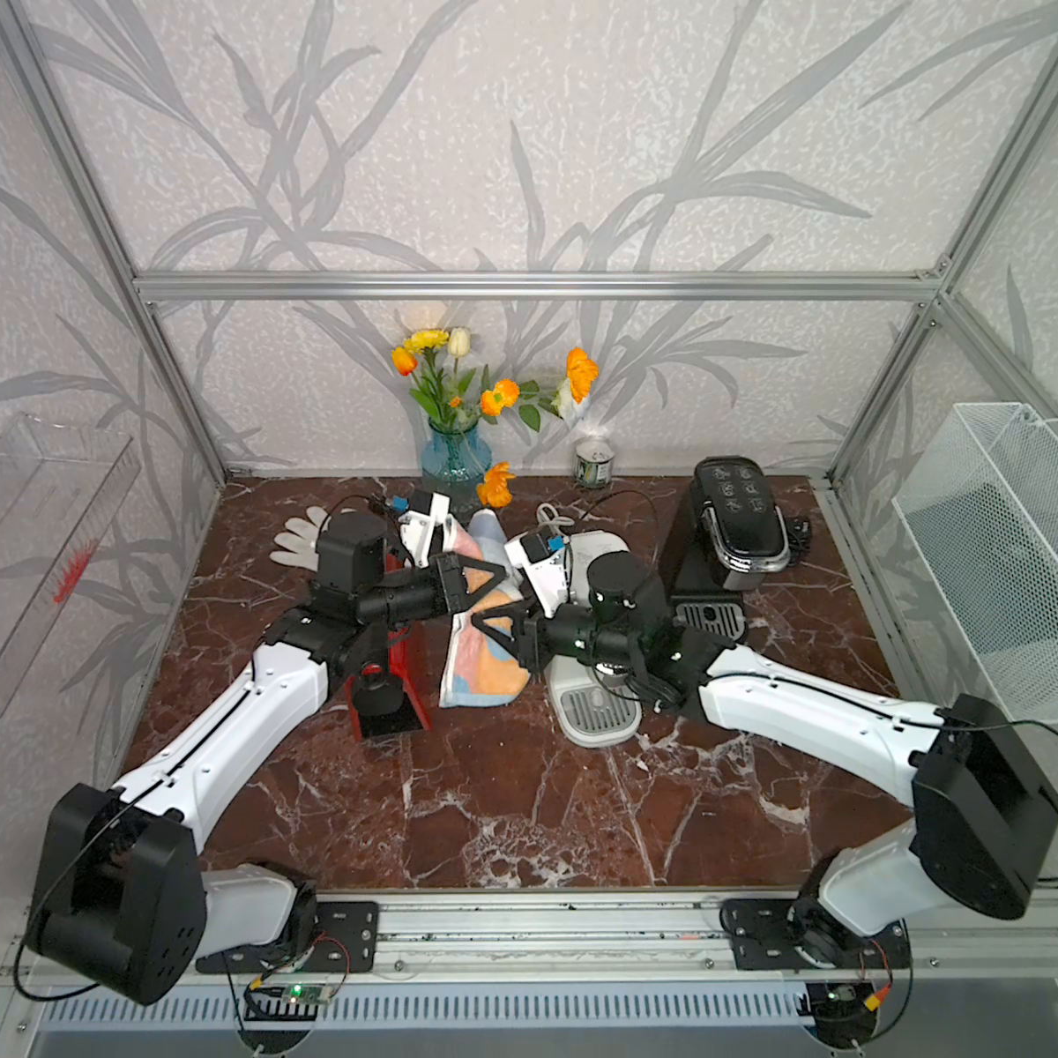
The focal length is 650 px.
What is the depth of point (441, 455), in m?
1.069
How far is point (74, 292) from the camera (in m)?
0.865
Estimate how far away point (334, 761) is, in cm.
88.8
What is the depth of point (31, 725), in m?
0.791
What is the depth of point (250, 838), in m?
0.831
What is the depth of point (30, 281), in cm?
78.6
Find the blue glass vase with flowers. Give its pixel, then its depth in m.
(455, 455), 1.068 m
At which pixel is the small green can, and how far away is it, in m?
(594, 461), 1.180 m
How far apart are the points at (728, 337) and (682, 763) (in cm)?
66.7
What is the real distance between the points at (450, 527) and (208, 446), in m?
0.683
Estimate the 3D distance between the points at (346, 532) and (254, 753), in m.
0.214
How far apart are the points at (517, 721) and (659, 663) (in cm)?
36.5
